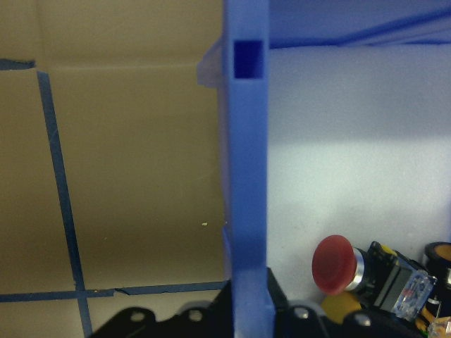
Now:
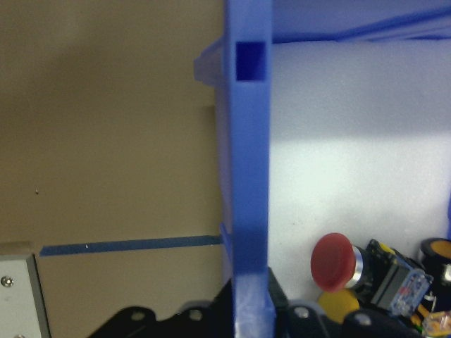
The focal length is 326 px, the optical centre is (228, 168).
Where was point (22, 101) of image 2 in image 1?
out of view
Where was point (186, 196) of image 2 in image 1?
out of view
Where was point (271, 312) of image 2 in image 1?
on the gripper
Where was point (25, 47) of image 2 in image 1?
out of view
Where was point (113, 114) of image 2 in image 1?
out of view
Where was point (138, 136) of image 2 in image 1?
out of view
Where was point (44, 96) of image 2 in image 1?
out of view
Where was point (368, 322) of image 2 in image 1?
on the gripper
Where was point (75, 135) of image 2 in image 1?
out of view
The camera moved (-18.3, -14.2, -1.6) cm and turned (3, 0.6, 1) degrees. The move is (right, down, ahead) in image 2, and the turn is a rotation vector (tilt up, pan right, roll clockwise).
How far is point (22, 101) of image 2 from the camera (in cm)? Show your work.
In image 1: out of view, so can't triangulate
Depth by eye ≈ 26.8 cm
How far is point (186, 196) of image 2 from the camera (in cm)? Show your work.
In image 1: out of view, so can't triangulate
Depth by eye ≈ 29.7 cm
